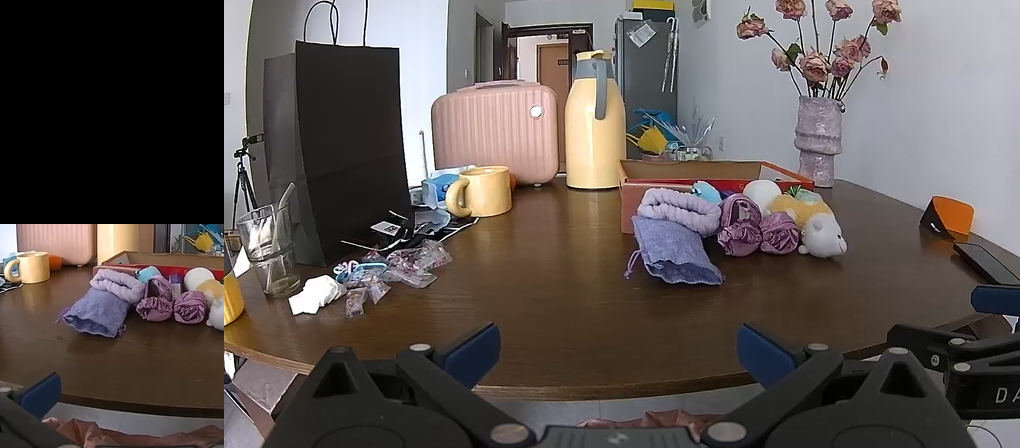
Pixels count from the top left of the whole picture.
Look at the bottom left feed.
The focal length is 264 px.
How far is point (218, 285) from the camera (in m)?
0.47
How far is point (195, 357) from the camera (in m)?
0.34
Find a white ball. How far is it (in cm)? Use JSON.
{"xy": [198, 277], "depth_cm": 51.3}
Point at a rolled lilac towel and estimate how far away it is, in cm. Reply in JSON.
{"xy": [117, 284], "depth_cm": 46.3}
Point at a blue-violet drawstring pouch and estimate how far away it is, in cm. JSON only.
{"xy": [97, 317], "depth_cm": 38.4}
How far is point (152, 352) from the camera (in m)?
0.35
